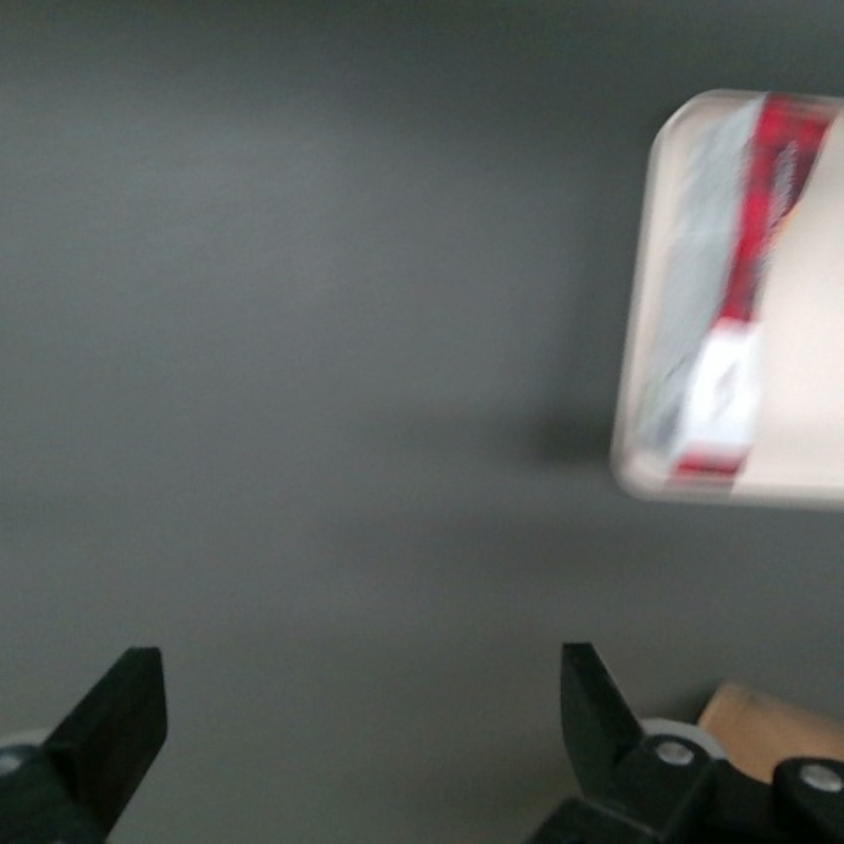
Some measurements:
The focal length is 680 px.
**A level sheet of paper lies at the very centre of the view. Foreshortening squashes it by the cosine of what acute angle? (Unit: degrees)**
13

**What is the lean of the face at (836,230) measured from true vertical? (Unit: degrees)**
90

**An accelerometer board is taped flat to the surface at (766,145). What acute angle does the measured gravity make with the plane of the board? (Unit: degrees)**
88

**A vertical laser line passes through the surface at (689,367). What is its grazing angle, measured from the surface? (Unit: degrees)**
3

